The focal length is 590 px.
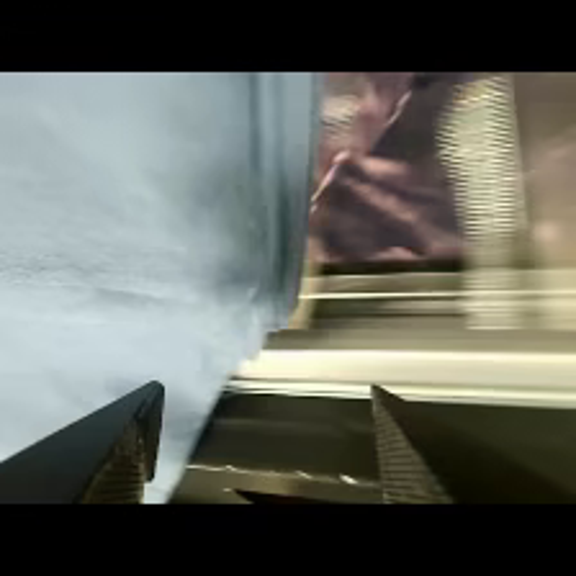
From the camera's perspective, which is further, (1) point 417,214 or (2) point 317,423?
(2) point 317,423

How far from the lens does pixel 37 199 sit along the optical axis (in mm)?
181

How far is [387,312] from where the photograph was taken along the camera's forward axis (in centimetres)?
21.0

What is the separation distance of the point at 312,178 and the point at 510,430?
129mm

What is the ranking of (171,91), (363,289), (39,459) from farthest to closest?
(363,289), (171,91), (39,459)

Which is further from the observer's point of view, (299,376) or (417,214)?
(299,376)

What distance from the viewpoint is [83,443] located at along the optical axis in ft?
0.29

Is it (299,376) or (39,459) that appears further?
(299,376)

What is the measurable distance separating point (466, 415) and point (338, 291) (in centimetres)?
7.7

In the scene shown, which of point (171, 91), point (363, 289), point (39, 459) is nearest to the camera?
point (39, 459)

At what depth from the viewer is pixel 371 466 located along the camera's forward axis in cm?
23.4

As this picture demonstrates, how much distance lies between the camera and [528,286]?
0.18m

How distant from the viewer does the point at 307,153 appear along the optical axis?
0.15 m

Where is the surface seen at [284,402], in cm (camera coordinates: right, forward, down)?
(1.5, 26.4, 3.7)

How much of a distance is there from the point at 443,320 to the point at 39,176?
0.14m

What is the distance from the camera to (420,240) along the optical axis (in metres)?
0.18

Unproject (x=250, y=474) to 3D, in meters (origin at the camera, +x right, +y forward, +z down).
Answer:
(0.000, 0.256, 0.067)

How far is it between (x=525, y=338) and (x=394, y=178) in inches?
3.51

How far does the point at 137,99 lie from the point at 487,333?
14.4 cm

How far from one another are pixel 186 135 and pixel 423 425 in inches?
3.70

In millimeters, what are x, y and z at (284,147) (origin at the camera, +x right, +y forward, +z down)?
(8, 147, -43)

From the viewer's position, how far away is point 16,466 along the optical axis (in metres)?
0.08

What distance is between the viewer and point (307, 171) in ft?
0.50
